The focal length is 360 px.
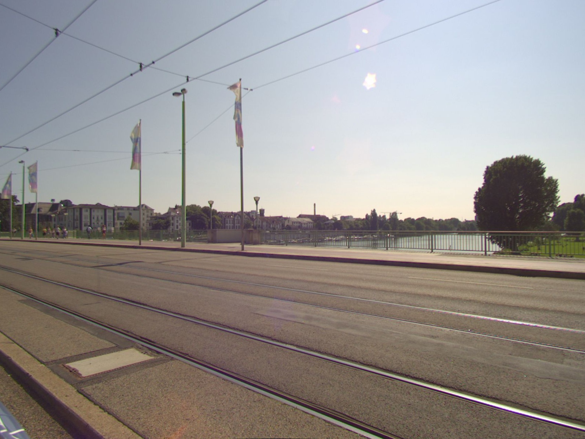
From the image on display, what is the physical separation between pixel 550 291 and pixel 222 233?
24.0 metres

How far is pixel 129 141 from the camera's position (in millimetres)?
27956

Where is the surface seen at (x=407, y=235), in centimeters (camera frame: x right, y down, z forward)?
(616, 82, 1994)

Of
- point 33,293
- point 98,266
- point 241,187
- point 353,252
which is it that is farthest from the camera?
point 241,187

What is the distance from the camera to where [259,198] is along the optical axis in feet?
88.1

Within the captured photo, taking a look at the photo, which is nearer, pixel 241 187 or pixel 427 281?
pixel 427 281

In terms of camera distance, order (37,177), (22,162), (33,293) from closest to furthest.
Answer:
1. (33,293)
2. (37,177)
3. (22,162)

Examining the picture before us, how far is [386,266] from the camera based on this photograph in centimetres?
1494

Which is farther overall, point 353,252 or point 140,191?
point 140,191

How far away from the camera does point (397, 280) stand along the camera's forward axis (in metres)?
10.6

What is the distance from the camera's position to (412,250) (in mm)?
19739

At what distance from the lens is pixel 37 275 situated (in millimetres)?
10842

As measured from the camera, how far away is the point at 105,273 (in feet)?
36.2

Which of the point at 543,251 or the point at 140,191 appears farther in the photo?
the point at 140,191

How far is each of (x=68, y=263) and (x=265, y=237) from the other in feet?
45.7

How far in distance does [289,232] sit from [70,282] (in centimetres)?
1665

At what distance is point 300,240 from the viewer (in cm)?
2441

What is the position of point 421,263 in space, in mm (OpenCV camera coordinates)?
(4905, 1644, 14192)

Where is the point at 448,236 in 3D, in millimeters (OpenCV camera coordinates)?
(7760, 839, 18530)

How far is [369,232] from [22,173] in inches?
2008

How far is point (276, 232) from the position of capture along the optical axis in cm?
2567

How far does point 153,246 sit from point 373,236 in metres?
18.2

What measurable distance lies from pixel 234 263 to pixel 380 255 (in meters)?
7.06
